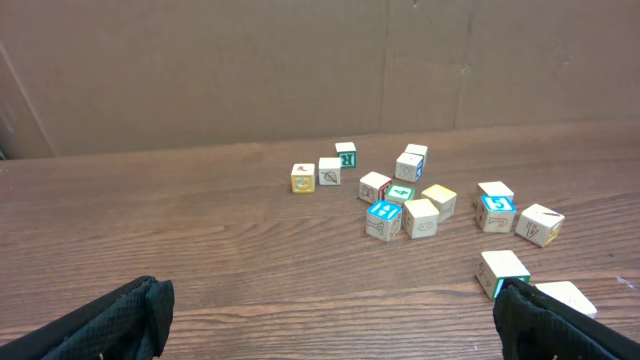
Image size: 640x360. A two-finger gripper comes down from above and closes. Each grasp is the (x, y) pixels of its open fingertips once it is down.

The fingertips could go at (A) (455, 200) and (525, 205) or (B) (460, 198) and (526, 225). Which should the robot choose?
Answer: A

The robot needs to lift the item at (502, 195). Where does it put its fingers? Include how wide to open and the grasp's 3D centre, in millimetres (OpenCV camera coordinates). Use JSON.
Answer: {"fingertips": [[466, 210], [519, 213]], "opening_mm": 62, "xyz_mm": [206, 37, 389]}

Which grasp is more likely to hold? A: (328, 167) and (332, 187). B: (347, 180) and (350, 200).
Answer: A

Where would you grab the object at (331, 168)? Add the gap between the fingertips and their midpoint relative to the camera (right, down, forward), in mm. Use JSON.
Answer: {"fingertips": [[313, 169], [345, 186]], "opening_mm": 71, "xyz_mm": [11, -5, 476]}

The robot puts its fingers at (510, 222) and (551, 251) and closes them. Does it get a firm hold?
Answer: No

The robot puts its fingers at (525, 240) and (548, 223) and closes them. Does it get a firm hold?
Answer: Yes

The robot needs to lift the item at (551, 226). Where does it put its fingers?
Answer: [[516, 219], [565, 242]]

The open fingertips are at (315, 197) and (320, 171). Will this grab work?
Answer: No

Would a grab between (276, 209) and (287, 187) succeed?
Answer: No

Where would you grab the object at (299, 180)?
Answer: [[286, 183], [322, 183]]

